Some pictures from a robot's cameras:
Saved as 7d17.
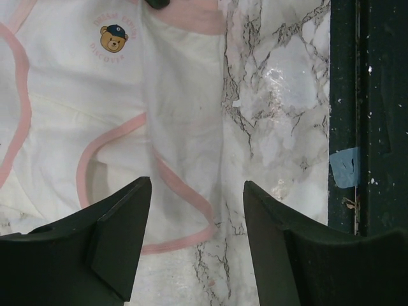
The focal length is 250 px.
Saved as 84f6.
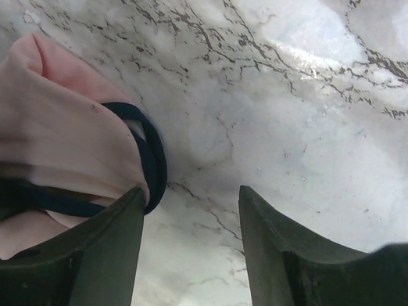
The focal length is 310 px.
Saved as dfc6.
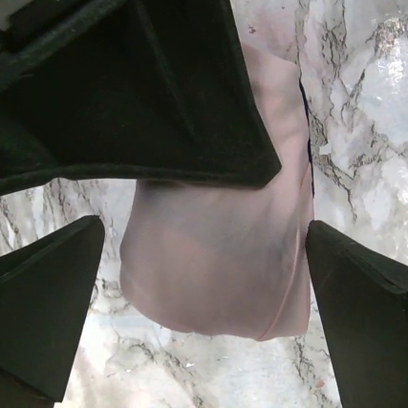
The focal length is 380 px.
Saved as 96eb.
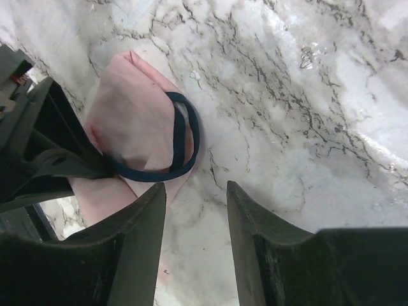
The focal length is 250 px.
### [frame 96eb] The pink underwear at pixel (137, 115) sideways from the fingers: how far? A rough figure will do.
4cm to the left, roughly.

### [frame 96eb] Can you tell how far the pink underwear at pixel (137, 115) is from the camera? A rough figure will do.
The camera is 18cm from the pink underwear at pixel (137, 115).

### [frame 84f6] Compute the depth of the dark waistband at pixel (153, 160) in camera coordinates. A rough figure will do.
15cm from the camera.

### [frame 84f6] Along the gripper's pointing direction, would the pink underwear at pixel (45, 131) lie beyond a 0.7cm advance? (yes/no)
Yes.

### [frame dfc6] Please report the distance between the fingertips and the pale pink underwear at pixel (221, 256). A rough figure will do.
About 3cm from the pale pink underwear at pixel (221, 256).

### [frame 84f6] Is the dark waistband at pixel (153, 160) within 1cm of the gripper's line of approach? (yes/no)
No.

